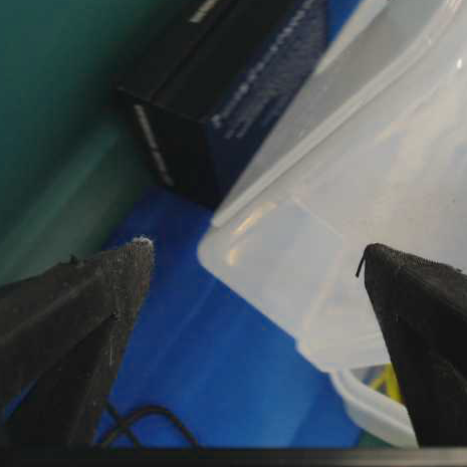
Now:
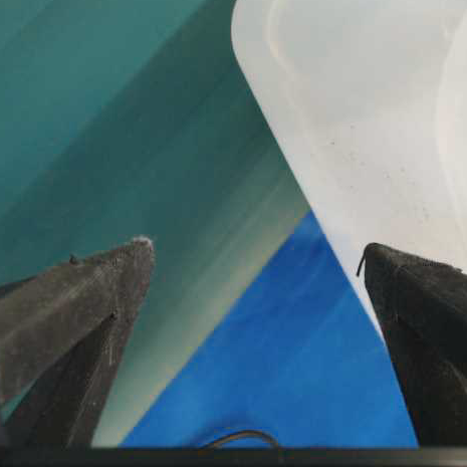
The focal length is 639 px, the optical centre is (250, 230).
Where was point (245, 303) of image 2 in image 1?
hidden
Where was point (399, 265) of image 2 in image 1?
on the gripper
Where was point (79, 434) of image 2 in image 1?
on the gripper
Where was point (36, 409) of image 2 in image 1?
on the gripper
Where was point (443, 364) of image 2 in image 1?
on the gripper
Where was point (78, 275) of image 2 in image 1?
on the gripper
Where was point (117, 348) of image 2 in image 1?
on the gripper
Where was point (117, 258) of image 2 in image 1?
on the gripper
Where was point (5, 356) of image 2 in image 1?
on the gripper
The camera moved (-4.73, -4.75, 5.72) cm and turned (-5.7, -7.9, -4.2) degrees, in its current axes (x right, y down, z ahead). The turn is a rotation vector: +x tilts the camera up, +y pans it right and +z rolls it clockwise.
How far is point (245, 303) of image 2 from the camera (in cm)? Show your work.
Same point in image 1: hidden, so can't triangulate
Depth by eye ≈ 33.1 cm
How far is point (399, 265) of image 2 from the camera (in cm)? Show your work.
Same point in image 1: it moves with the camera, so can't triangulate
Depth by eye ≈ 13.8 cm
